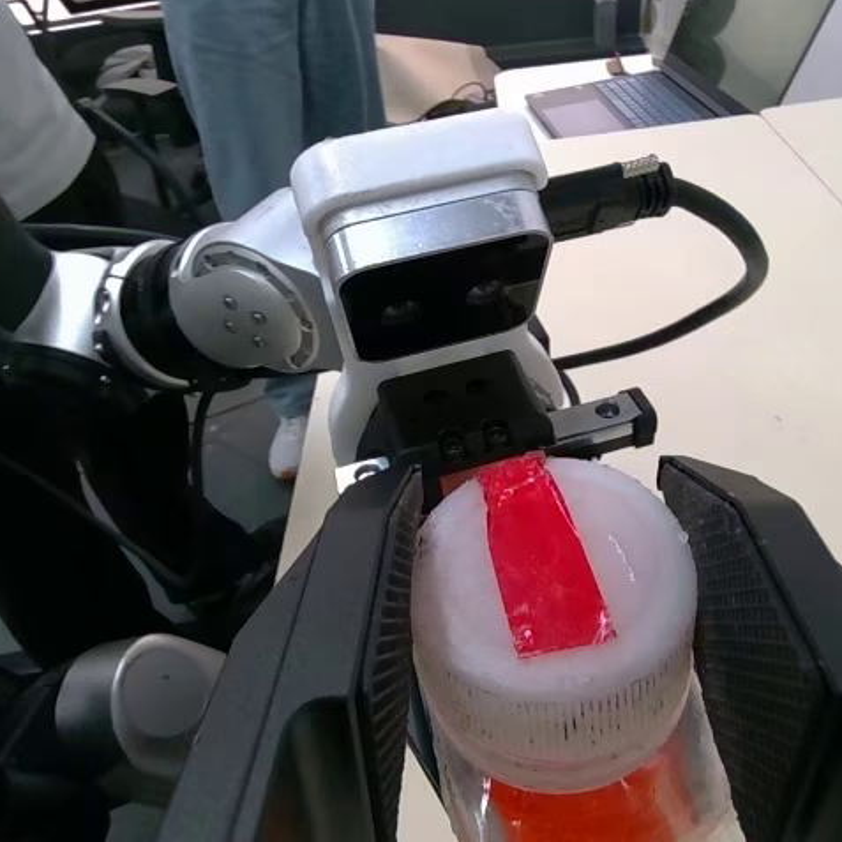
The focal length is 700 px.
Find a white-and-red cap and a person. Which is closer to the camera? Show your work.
White-and-red cap: at (523, 629), depth ≈ 8.0 cm
Person: at (269, 101), depth ≈ 102.0 cm
Comparison: 8.0 < 102.0
Answer: white-and-red cap
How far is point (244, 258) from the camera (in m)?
0.241
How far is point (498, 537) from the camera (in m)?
0.088
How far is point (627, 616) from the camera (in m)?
0.080
